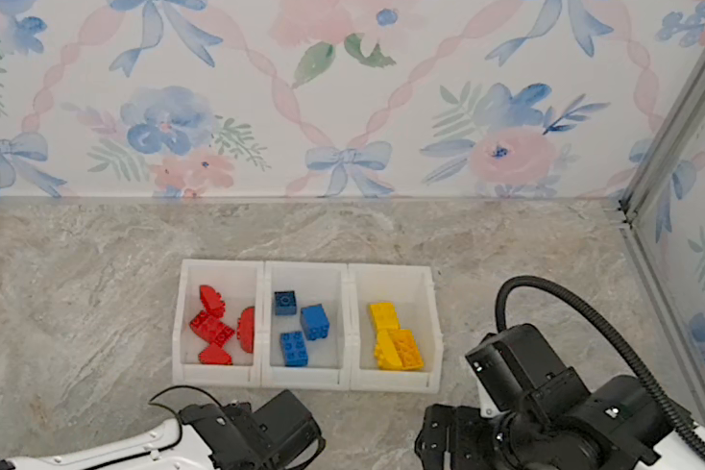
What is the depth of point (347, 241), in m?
1.184
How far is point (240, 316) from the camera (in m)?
1.055
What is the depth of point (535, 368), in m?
0.602
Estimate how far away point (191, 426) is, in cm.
61.4
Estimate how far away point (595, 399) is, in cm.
55.7
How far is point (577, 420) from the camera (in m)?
0.544
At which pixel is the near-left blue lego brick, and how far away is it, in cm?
(296, 355), 101.8 cm
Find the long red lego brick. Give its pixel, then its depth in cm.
(209, 323), 105.1 cm
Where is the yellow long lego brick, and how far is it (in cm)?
(387, 359), 100.4 cm
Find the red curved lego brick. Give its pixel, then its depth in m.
(213, 309), 1.069 m
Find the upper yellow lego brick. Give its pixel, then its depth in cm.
(386, 318), 106.0 cm
